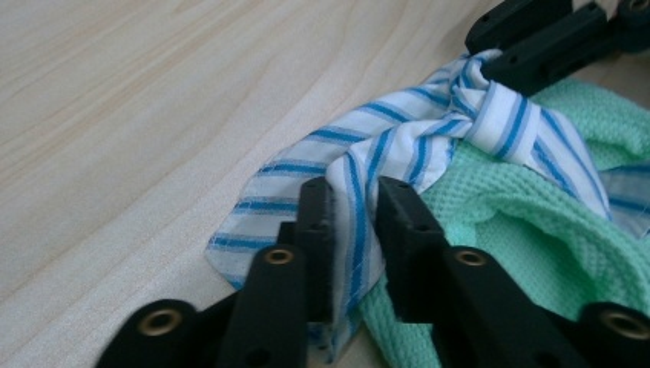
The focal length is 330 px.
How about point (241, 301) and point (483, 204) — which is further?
point (483, 204)

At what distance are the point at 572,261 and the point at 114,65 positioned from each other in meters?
0.184

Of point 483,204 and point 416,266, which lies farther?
point 483,204

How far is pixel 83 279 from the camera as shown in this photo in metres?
0.104

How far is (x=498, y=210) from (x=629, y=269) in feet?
0.140

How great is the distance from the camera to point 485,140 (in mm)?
111

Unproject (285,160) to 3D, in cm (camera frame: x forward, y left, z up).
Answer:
(12.7, 1.5, 0.9)

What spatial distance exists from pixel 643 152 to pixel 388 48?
0.110 meters

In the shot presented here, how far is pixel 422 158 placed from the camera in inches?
4.16

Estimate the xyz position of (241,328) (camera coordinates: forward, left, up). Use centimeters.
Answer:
(5.2, 1.3, -2.3)

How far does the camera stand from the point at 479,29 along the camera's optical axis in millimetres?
141

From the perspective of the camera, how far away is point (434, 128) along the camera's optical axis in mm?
115

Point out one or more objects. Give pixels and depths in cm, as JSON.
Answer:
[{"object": "blue-and-white striped cotton collar", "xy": [399, 144], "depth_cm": 9.8}]

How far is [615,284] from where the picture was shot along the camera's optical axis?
10.4 centimetres

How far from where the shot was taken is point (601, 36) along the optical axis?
0.115 meters

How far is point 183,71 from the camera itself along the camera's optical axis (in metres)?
0.138

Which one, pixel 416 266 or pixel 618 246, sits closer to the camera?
pixel 416 266
